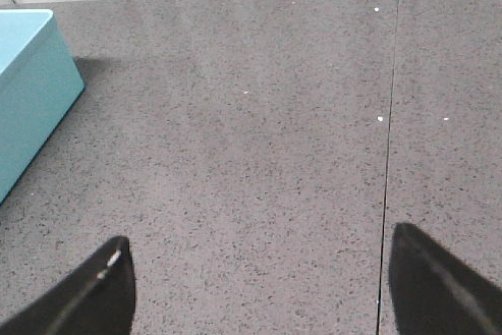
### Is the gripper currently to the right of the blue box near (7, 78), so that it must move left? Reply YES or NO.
YES

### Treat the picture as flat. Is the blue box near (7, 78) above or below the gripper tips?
Above

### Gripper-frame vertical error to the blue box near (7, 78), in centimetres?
Down by 5.1 centimetres

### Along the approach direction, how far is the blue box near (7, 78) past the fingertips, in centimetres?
Around 36.4 centimetres

